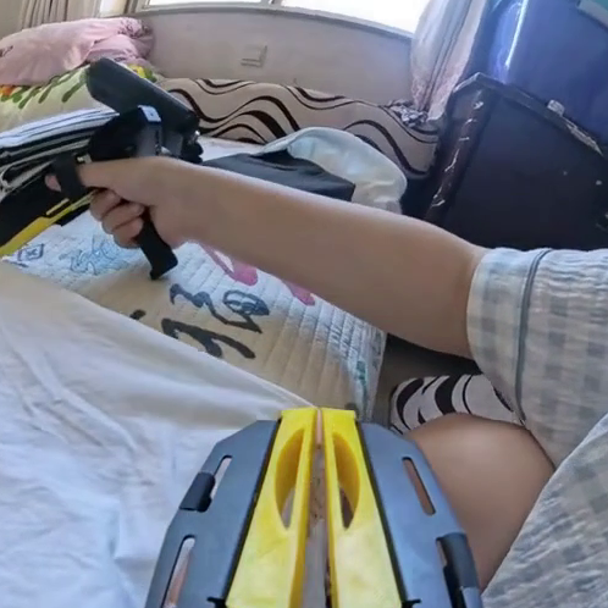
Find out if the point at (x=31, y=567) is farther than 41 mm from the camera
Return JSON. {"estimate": true}
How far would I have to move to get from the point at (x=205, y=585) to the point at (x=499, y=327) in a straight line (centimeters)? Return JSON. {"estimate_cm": 23.3}
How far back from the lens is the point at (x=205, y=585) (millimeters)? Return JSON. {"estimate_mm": 52}
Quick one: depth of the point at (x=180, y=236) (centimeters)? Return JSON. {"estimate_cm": 28.5}
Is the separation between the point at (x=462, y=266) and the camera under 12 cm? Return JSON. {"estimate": false}
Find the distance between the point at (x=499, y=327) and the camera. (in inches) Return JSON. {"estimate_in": 8.6}
